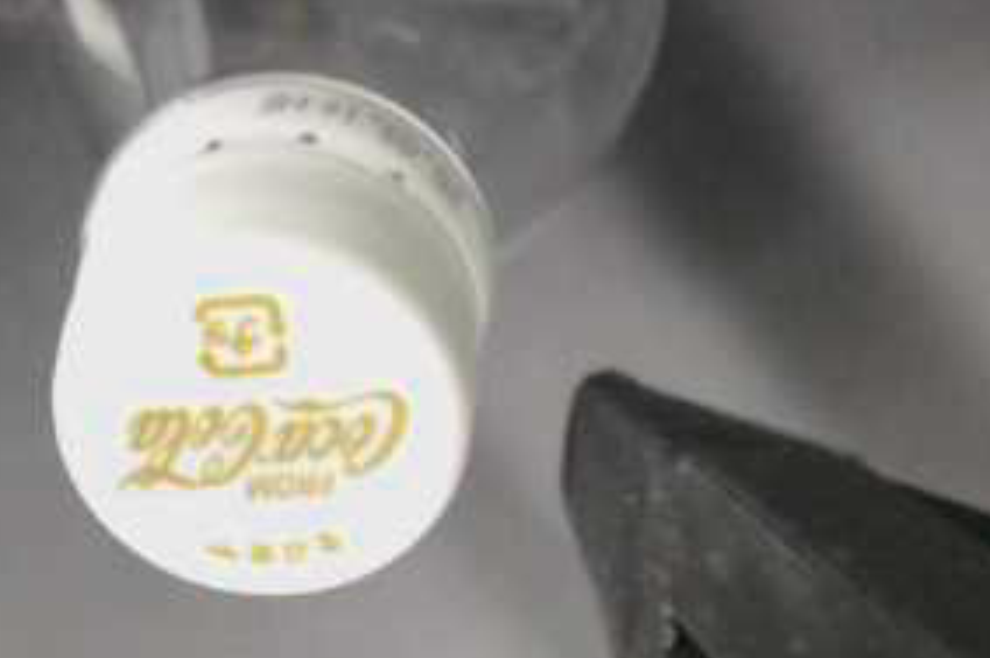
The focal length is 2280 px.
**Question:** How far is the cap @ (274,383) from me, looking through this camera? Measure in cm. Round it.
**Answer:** about 16 cm

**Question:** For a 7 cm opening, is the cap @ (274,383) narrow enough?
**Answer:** yes

